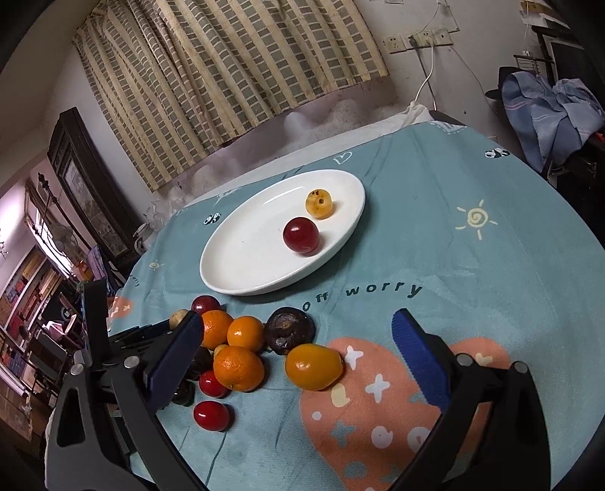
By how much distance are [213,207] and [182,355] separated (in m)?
0.576

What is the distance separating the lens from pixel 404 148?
342 mm

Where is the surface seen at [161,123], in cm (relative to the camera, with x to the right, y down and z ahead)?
(-77.3, -69.0, 99.9)

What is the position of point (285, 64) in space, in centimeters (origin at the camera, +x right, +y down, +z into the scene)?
(-5.7, -74.1, 73.2)

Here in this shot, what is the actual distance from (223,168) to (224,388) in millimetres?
1217

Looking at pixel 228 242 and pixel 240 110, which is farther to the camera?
pixel 240 110

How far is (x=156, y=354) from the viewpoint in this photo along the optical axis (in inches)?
2.62

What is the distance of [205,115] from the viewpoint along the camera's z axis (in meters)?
0.846

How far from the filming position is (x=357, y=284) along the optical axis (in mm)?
215

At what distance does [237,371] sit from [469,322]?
179 mm

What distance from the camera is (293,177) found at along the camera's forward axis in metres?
0.409

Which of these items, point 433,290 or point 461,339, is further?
point 433,290

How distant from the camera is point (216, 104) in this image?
2.700 feet

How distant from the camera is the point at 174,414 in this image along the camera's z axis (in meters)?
0.180

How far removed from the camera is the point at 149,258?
558 millimetres

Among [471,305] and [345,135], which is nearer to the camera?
[471,305]

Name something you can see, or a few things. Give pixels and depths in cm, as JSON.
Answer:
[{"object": "orange oval fruit", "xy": [313, 366], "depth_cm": 14.6}]

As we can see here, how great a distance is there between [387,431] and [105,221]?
1.942 metres
